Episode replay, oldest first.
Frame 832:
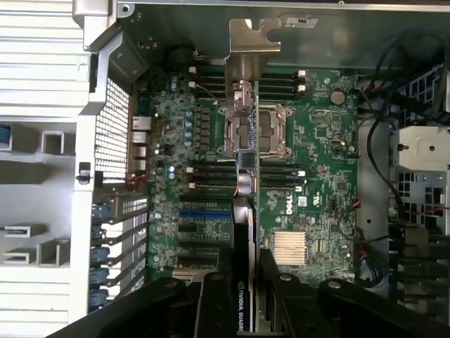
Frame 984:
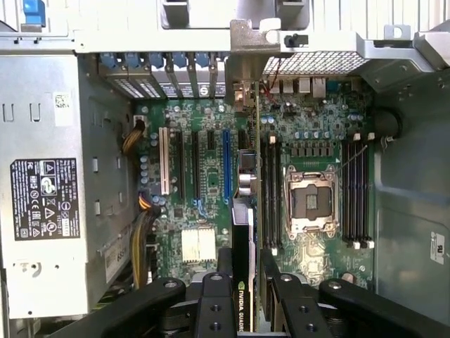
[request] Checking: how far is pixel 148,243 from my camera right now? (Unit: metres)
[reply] 0.364 meters
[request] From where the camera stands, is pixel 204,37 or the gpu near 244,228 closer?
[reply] The gpu near 244,228
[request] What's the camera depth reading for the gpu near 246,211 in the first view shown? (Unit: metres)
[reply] 0.157 meters
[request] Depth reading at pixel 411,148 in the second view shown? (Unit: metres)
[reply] 0.321 meters
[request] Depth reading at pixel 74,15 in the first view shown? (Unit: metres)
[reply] 0.243 meters
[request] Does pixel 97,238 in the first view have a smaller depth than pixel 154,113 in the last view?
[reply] Yes
